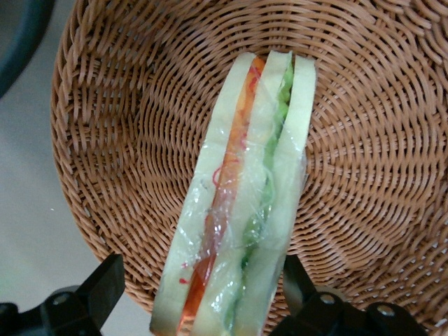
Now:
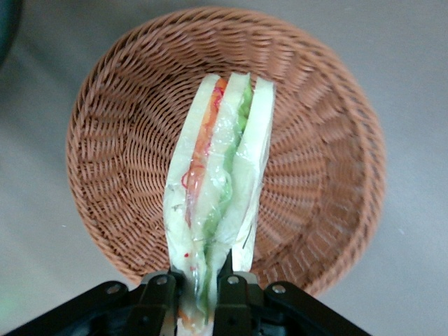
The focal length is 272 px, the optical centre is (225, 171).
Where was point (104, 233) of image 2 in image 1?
[99, 228]
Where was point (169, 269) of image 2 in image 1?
on the gripper
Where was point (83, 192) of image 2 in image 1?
[73, 167]
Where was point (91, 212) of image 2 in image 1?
[82, 197]
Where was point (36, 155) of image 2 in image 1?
[20, 114]
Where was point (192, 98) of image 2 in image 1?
[245, 39]
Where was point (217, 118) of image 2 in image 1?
moved
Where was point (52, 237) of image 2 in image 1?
[37, 222]
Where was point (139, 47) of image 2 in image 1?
out of view
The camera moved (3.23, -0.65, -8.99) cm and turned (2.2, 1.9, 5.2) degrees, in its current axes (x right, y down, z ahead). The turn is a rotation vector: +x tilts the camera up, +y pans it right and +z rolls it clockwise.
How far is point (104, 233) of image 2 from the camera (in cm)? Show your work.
Match in image 1: (99, 228)
Lens distortion: small
Corrected for the turn = (99, 228) rotated by (-2.2, -1.9, -5.2) degrees = (93, 252)
Disparity in y = 252 - 233 = 19 px
Pixels from centre = 252 - 171 = 81 px
Depth = (focal length * move down - pixels from centre * move ahead) / disparity = (272 * (-0.65) - 81 * (-8.99)) / 19 = (-176.8 - (-728.19)) / 19 = 551.39 / 19 = 29.0 cm
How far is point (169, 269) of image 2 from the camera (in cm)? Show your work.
Match in image 1: it moves with the camera, so can't triangulate
Estimated depth ~ 12.7 cm
